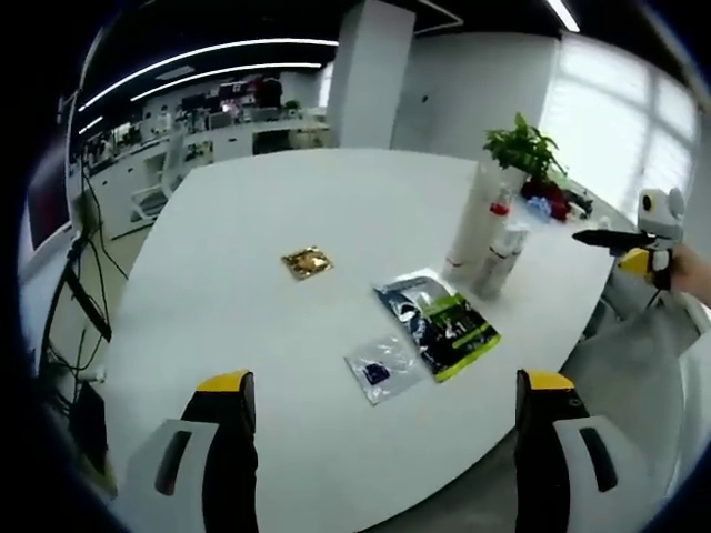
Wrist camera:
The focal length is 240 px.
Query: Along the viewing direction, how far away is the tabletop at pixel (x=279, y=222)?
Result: ~425mm
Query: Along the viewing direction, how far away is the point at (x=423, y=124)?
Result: ~2716mm
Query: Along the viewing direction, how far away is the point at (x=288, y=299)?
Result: ~285mm
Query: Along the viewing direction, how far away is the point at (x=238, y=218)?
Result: ~421mm
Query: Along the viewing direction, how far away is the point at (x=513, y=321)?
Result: ~308mm
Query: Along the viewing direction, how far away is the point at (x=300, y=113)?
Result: ~3928mm
